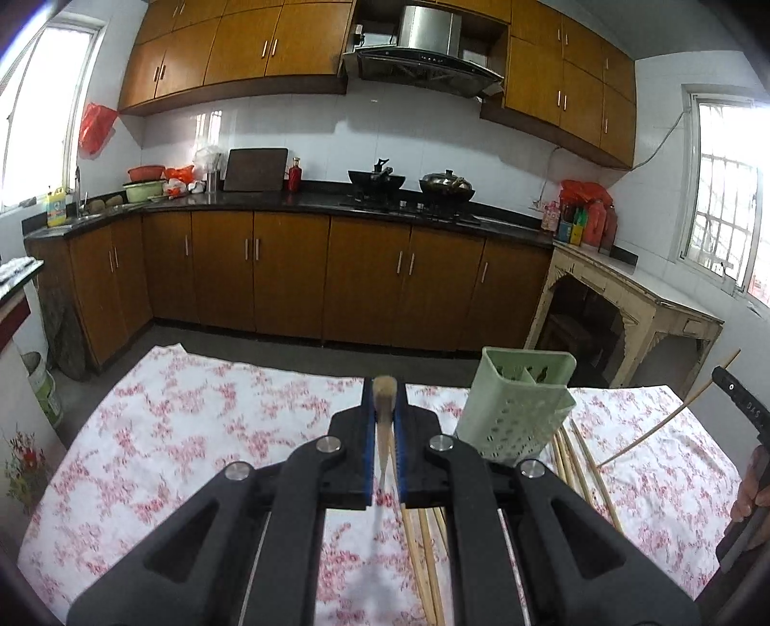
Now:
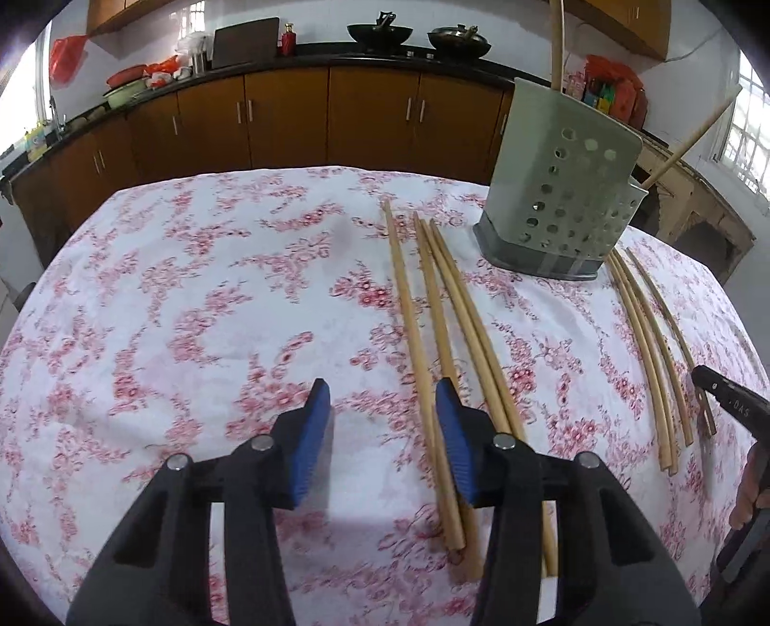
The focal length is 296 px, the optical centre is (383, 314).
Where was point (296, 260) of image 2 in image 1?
hidden
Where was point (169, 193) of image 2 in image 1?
[213, 379]
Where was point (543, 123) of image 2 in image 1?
[494, 396]
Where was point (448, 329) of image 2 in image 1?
[427, 517]
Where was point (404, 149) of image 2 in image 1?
[393, 298]
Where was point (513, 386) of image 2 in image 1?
hidden
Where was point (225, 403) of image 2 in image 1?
hidden
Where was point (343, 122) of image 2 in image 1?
[340, 271]
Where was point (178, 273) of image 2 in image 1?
hidden
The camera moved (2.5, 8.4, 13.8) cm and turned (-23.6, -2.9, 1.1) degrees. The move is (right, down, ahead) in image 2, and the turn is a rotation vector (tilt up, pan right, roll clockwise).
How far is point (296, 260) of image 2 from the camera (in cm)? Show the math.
In image 1: hidden, so can't triangulate
Depth by eye ≈ 20.5 cm
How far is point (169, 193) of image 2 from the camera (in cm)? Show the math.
In image 1: (213, 379)
Lens distortion: too large to triangulate
Depth by eye ≈ 26.9 cm
